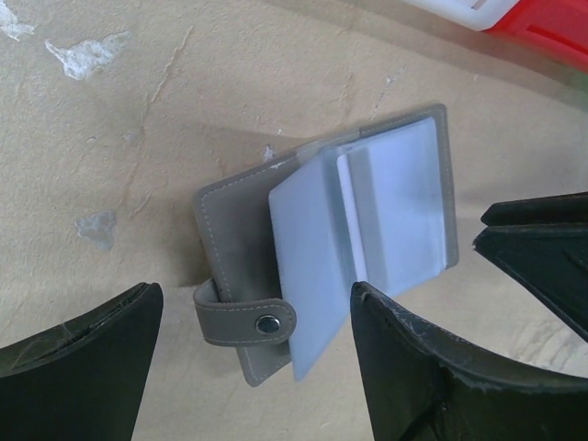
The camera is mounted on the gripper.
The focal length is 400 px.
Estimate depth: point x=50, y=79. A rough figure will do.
148mm.
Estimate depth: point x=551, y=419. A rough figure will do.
48mm.
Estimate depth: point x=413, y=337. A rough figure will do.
92mm.
